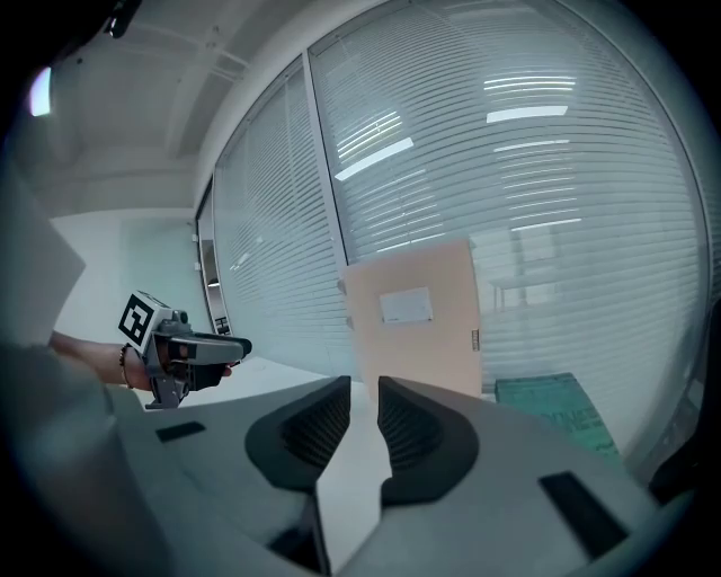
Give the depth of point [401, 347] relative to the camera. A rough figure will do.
30 cm.
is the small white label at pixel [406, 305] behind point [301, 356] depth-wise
No.
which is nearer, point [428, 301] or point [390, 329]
Point [428, 301].
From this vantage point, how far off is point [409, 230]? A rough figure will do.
35 cm.
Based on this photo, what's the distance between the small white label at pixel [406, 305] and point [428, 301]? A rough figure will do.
4 cm.
